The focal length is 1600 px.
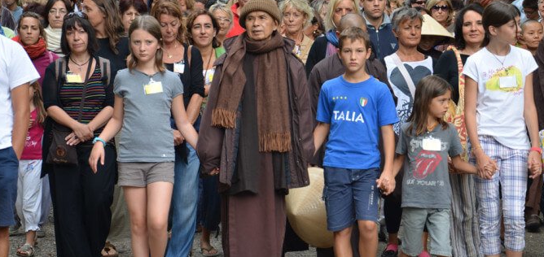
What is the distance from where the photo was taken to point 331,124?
12.0 meters

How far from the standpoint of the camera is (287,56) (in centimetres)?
1174

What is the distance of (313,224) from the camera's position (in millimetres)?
12317

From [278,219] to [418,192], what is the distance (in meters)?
1.08

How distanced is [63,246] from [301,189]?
2010mm

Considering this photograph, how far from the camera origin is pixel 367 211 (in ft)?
38.1

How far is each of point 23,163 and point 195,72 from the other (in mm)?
2634

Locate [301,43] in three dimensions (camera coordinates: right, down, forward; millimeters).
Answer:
(304, -871, 16349)

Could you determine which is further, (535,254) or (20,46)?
(535,254)

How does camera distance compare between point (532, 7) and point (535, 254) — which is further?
point (532, 7)

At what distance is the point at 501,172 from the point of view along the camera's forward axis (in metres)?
12.2

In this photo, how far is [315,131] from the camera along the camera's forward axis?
12.2 metres

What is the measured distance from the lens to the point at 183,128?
11963 mm

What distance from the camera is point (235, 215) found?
37.8ft

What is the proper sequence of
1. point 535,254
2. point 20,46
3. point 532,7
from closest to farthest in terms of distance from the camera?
point 20,46 < point 535,254 < point 532,7

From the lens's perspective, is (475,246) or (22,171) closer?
(475,246)

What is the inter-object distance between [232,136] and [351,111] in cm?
97

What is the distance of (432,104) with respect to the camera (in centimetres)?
1194

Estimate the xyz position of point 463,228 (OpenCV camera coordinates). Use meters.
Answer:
(1.54, 0.80, 12.80)

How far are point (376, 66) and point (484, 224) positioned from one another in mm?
1537

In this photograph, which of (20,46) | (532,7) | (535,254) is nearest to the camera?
(20,46)

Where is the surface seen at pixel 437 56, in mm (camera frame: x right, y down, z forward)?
(1535, -667, 14785)

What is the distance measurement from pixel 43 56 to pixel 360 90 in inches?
172
